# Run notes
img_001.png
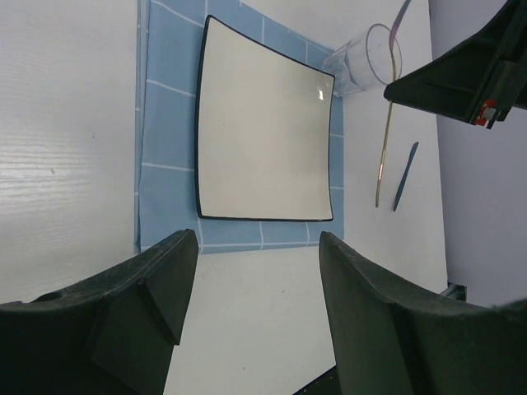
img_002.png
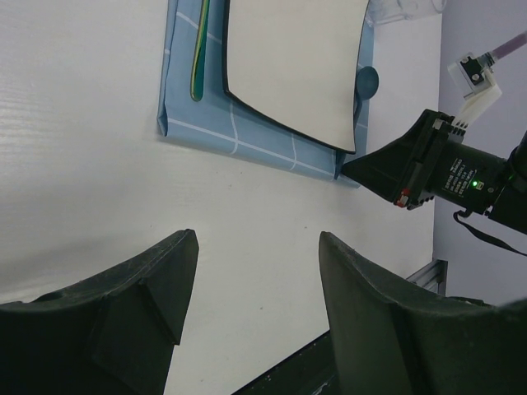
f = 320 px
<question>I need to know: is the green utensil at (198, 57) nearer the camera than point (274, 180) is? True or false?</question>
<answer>True.</answer>
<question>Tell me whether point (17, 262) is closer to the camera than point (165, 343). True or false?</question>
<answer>False.</answer>
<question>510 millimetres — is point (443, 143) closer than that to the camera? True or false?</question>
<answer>True.</answer>
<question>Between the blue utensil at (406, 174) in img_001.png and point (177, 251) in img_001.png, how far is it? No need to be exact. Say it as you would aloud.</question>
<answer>Six hundred eighteen millimetres.</answer>
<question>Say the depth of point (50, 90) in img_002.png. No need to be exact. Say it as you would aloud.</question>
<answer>One hundred seventy-nine millimetres.</answer>
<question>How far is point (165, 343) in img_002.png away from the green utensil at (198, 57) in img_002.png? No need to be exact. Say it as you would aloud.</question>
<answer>Two hundred thirteen millimetres.</answer>
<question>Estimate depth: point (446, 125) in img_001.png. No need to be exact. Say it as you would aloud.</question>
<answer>Seven hundred ninety-eight millimetres.</answer>
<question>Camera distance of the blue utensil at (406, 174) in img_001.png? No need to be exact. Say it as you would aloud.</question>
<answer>Six hundred forty-five millimetres.</answer>
